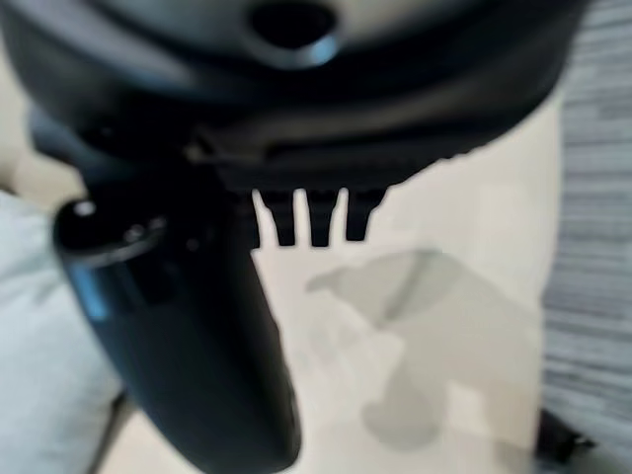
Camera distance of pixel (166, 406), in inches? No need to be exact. 3 in or so.
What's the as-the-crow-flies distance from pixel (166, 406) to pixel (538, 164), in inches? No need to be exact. approx 13 in
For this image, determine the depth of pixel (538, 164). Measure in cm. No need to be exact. Its depth is about 26 cm.
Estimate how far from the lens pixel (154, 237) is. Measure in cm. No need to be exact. Its depth is about 6 cm.
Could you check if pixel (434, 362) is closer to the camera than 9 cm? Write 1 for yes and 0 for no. 0
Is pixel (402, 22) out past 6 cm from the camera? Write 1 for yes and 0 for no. 0
